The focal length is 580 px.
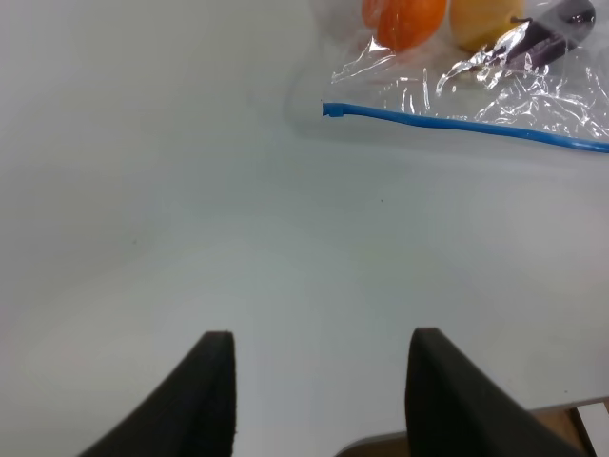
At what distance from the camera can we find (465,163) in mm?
493

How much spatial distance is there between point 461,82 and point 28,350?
42.0 cm

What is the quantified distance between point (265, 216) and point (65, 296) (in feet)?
0.487

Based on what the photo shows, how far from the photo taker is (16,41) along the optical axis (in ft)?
1.712

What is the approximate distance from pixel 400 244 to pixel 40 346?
0.832 ft

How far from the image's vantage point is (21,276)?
38.7cm

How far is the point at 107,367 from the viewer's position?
35.6 centimetres

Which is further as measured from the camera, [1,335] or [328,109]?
[328,109]

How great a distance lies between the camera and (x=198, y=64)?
1.731 ft

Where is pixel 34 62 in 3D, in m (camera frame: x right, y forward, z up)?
(-0.239, 0.507, 0.148)

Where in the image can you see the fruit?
(409,19)

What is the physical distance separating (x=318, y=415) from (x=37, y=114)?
329 millimetres

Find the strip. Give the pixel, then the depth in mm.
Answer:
(457, 125), 514 mm

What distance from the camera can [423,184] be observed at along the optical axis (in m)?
0.474

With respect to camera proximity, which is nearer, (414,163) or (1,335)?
(1,335)

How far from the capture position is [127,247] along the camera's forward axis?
0.409 meters

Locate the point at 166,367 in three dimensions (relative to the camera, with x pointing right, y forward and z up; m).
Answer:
(-0.025, 0.102, -0.024)

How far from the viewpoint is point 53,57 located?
51.3cm

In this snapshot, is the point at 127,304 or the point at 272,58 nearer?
the point at 127,304
